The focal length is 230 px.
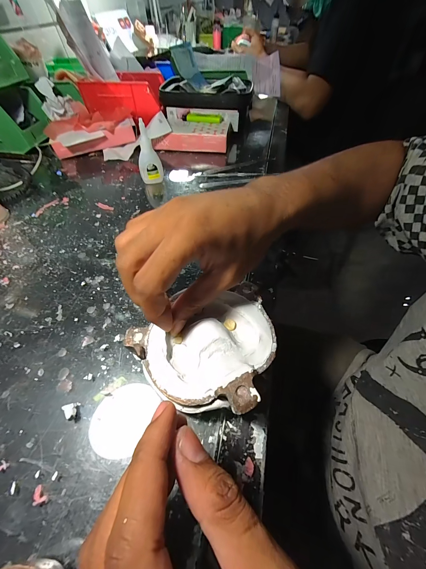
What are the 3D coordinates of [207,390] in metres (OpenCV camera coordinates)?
(-0.003, 0.071, 0.155)

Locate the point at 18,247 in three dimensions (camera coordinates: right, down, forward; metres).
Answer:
(-0.243, -0.046, 0.290)

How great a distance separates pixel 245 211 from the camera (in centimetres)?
16.0

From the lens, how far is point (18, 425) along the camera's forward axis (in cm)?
17.0

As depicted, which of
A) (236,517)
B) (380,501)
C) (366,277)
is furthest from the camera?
(366,277)

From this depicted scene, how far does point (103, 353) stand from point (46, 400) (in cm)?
5.0

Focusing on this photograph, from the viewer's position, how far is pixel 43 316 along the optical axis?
0.229m

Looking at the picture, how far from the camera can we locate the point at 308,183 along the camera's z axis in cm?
20.2

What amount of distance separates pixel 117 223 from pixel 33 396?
221 millimetres

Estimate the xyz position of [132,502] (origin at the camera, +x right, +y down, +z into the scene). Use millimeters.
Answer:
(-28, 76, 81)

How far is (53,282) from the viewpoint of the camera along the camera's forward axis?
254mm

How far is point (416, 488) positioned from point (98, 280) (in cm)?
35.1

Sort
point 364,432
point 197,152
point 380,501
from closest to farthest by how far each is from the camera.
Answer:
point 380,501 → point 364,432 → point 197,152

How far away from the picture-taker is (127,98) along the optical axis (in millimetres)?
473

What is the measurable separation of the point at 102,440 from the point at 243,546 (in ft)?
0.393

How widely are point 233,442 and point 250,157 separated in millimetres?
446

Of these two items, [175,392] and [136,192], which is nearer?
[175,392]

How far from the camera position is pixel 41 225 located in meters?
0.319

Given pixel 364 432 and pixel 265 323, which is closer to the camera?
pixel 265 323

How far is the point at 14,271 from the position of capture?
0.265m

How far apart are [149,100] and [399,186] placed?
1.578 ft

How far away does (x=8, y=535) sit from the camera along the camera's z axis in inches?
5.31

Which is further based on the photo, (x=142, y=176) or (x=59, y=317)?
(x=142, y=176)
